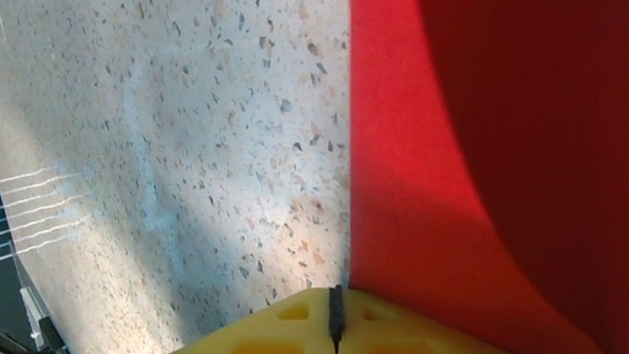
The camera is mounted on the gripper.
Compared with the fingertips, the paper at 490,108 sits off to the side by 18 mm to the right.
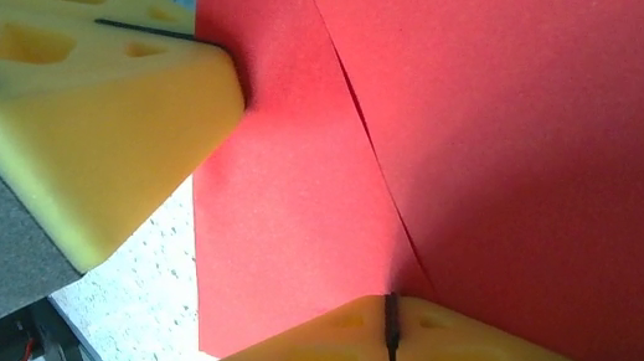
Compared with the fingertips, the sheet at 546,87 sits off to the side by 19 mm to the right.
